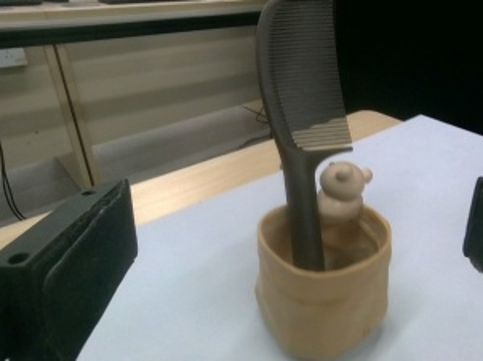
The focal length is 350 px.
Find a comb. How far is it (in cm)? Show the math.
Position in the image: (299, 87)
Endpoints: (274, 134), (346, 125)
Span in pixels = √((346 − 274)² + (134 − 125)²) = 73 px
True span ≈ 4.5 cm
Distance = focal length × true span ÷ span in pixels = 350 × 4.5 ÷ 73 = 21.6 cm
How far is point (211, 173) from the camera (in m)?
0.43
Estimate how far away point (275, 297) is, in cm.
19.0
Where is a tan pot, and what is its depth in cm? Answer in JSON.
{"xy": [322, 307], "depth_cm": 18.0}
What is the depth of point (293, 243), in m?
0.20
